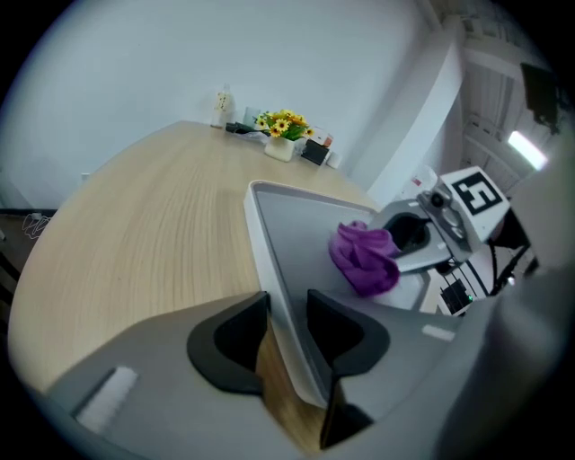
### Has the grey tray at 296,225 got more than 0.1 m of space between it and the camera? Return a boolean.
True

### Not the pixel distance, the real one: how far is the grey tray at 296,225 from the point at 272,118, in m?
0.394

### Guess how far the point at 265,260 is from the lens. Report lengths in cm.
11.3

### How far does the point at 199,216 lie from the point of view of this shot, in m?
0.145

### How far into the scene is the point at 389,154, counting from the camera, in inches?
33.2

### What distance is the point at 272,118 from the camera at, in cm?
36.0

